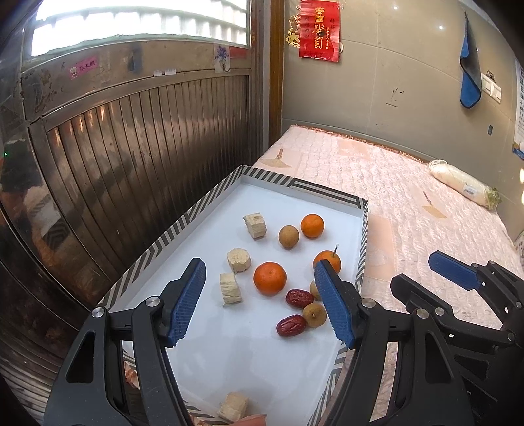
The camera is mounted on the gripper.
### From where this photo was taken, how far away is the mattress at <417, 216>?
31.1 centimeters.

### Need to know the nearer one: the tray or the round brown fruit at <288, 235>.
The tray.

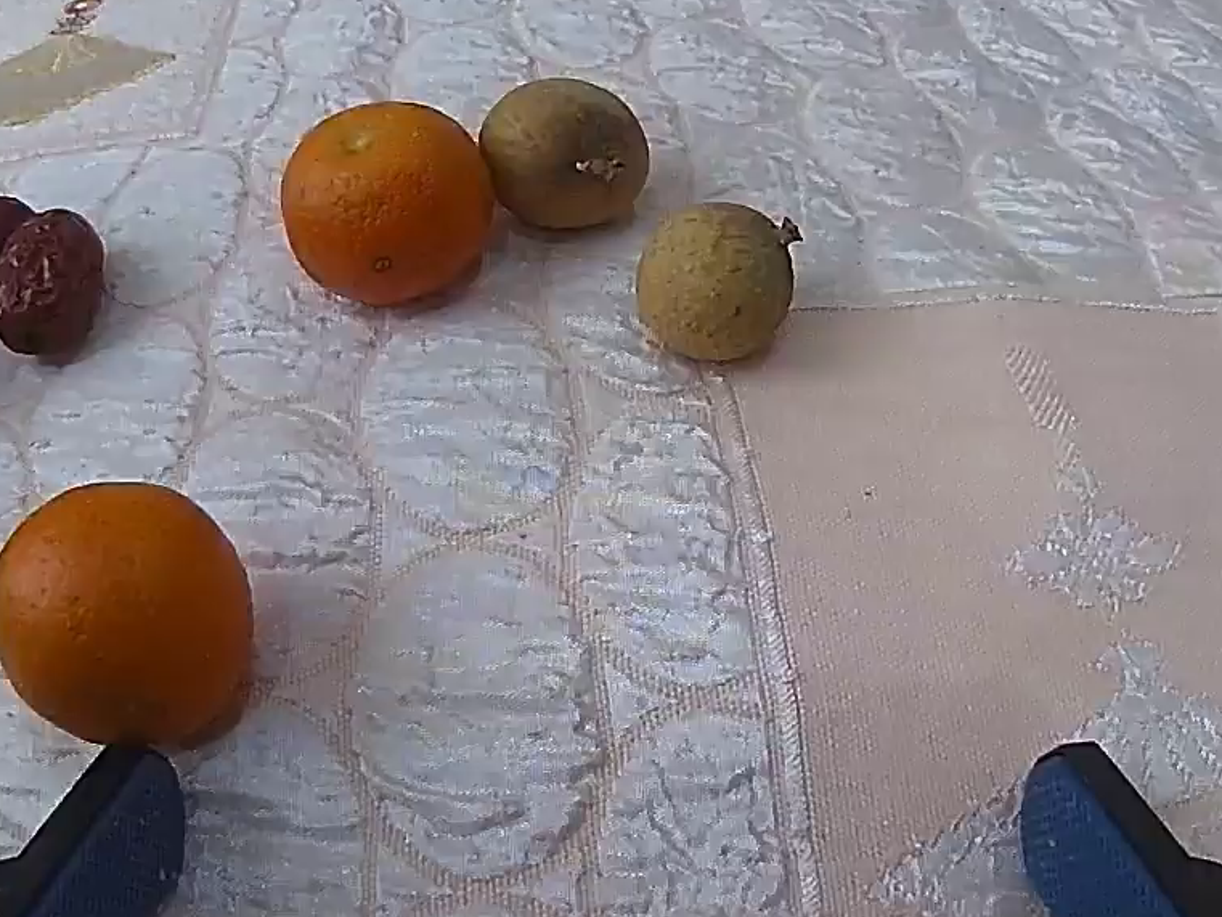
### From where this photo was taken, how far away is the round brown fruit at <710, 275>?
13.8 centimeters.

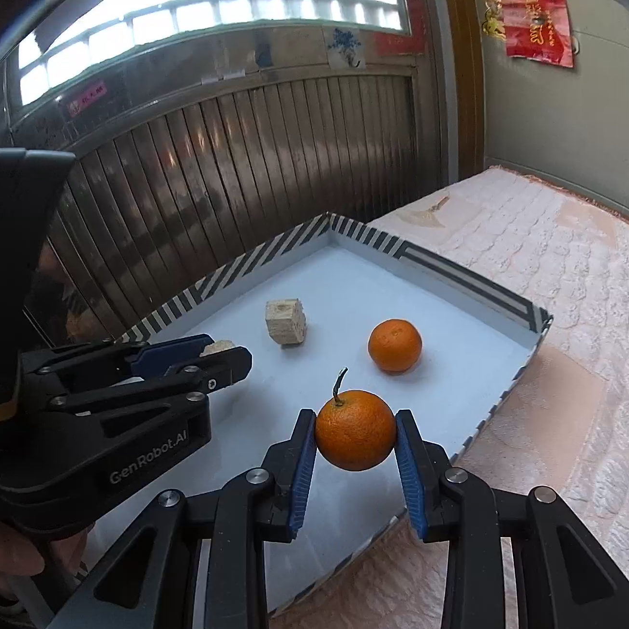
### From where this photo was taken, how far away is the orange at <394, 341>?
16.8 centimeters.

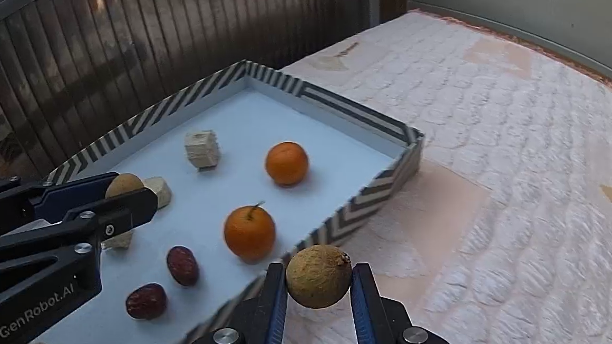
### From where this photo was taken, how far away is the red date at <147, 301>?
16.6 centimeters.

